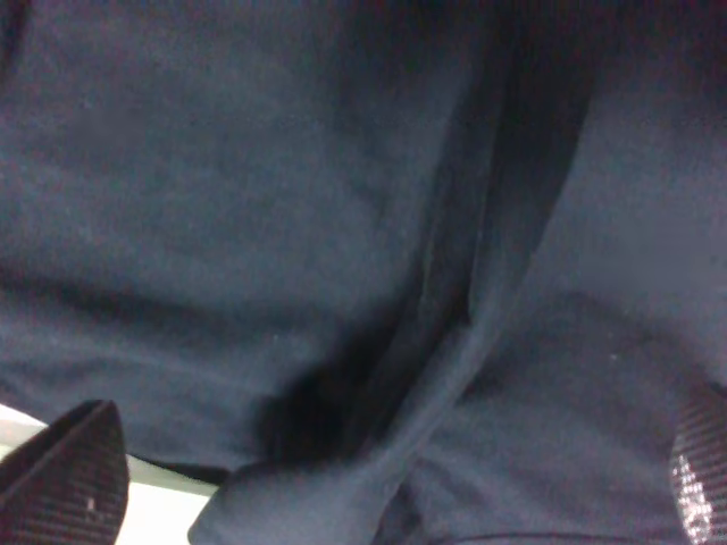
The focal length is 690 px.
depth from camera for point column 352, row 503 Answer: 0.198 m
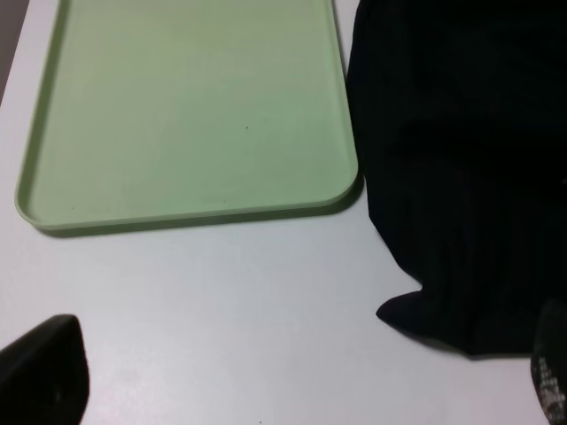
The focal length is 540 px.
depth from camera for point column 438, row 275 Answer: 0.347 m
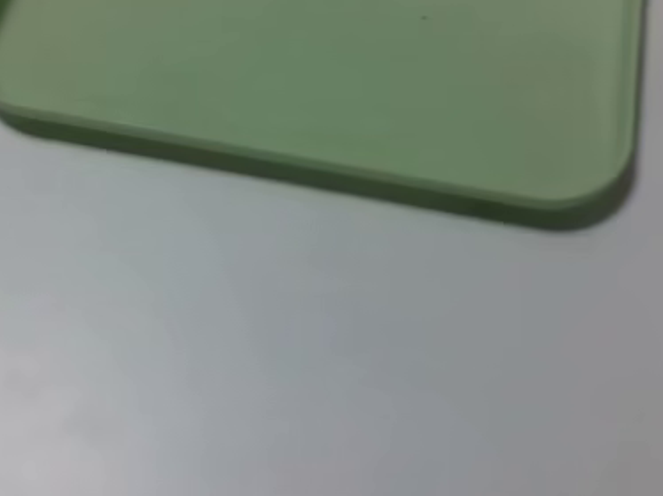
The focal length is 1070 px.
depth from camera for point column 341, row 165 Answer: 0.400 m
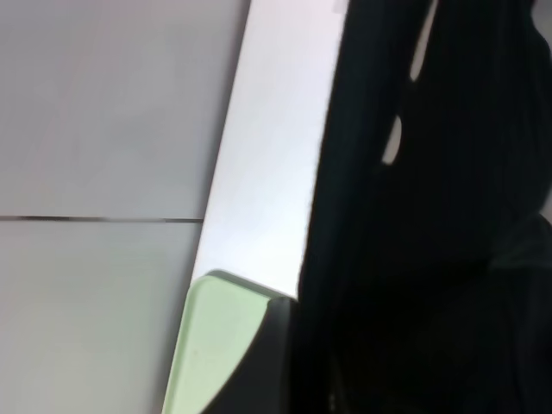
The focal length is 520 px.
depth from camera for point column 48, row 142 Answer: 0.522 m
